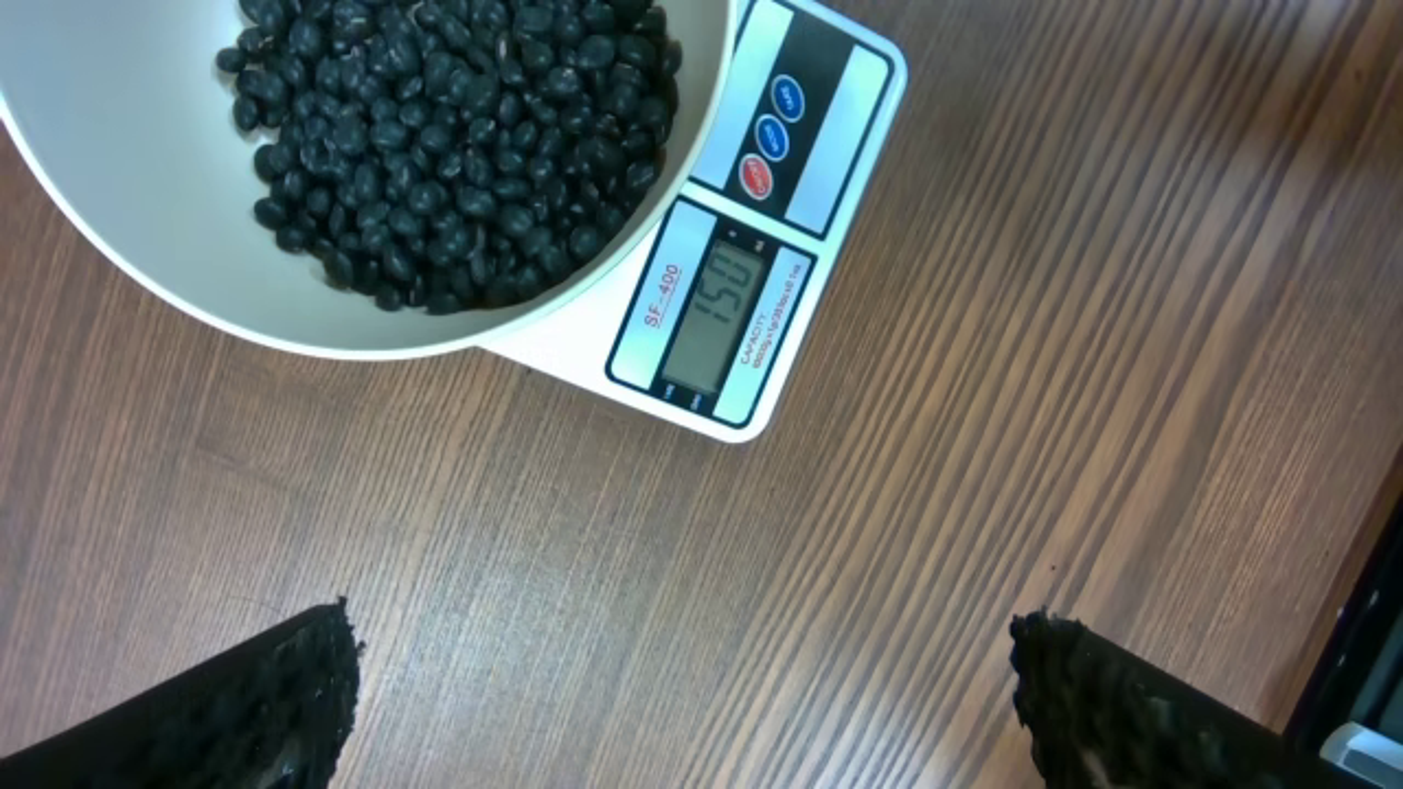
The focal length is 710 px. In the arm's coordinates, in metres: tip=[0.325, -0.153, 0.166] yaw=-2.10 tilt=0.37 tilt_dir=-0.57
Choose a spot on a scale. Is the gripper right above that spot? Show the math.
Scale: pixel (680, 338)
Where the gripper would land: (692, 442)
Gap right in the picture ≈ -0.005 m
Gap up in the picture ≈ 0.040 m
Picture right, in the arm's axes = (cos(yaw), sin(yaw)) = (cos(-2.10), sin(-2.10)) = (-0.505, -0.863)
Picture up, in the arm's axes = (-sin(yaw), cos(yaw)) = (0.863, -0.505)
Move = gap right × picture right + gap up × picture up = -0.005 × (-0.505, -0.863) + 0.040 × (0.863, -0.505) = (0.037, -0.016) m
New position = tip + move = (0.325, -0.153) + (0.037, -0.016) = (0.362, -0.169) m
Distance to move = √(0.037² + (-0.016)²) = 0.040 m
Lined up (within 0.02 m)? 0.040 ≥ 0.02, so no
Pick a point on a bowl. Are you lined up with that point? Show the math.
Bowl: pixel (115, 88)
Where the gripper would land: (692, 442)
Gap right in the picture ≈ -0.151 m
Gap up in the picture ≈ 0.103 m
Picture right, in the arm's axes = (cos(yaw), sin(yaw)) = (cos(-2.10), sin(-2.10)) = (-0.505, -0.863)
Picture up, in the arm's axes = (-sin(yaw), cos(yaw)) = (0.863, -0.505)
Move = gap right × picture right + gap up × picture up = -0.151 × (-0.505, -0.863) + 0.103 × (0.863, -0.505) = (0.165, 0.078) m
New position = tip + move = (0.325, -0.153) + (0.165, 0.078) = (0.490, -0.075) m
Distance to move = √(0.165² + 0.078²) = 0.183 m
Lined up (within 0.02 m)? 0.183 ≥ 0.02, so no
